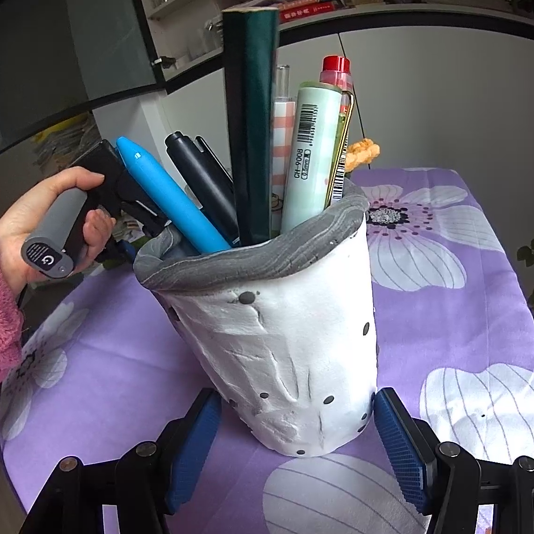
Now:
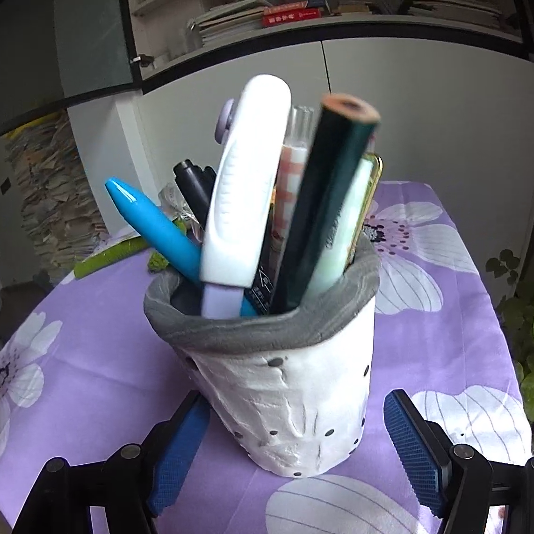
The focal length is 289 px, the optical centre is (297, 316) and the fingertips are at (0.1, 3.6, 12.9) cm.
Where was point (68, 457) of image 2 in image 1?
[82, 450]
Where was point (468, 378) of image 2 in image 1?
[492, 356]
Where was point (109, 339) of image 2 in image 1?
[130, 322]
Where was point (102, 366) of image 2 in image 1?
[121, 346]
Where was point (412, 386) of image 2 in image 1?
[430, 363]
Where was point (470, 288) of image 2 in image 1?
[495, 266]
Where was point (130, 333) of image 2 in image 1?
[150, 316]
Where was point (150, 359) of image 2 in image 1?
[166, 340]
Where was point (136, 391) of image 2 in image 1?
[151, 369]
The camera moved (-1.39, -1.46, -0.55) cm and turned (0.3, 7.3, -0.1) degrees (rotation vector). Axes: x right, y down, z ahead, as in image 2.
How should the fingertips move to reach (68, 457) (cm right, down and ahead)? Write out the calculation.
Same point in image 1: (82, 450)
Lens distortion: too large to triangulate
Estimated depth ≈ 13.6 cm
Right of the camera ≈ -16.0 cm
Down from the camera ≈ 9.8 cm
Offset = (right, down, depth) - fingertips = (-16.0, 9.8, 13.6) - (0.1, 3.6, 12.9) = (-16.1, 6.2, 0.7) cm
Between the fingers? no
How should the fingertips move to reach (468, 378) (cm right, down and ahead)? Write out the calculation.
Same point in image 1: (492, 356)
Lens distortion: too large to triangulate
Estimated depth ≈ 14.5 cm
Right of the camera ≈ 10.0 cm
Down from the camera ≈ 3.6 cm
Offset = (right, down, depth) - fingertips = (10.0, 3.6, 14.5) - (0.1, 3.6, 12.9) = (9.9, 0.0, 1.6) cm
Between the fingers? no
